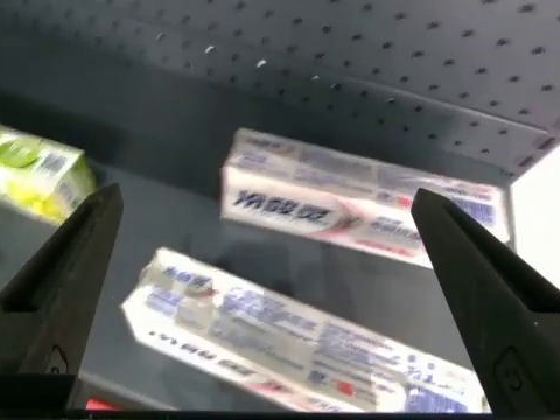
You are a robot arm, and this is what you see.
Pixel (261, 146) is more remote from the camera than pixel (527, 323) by 17.8 centimeters.
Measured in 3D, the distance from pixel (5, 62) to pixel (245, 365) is 36.9 centimeters.
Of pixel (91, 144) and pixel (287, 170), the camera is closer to pixel (287, 170).
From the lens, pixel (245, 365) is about 19.7 centimeters away.
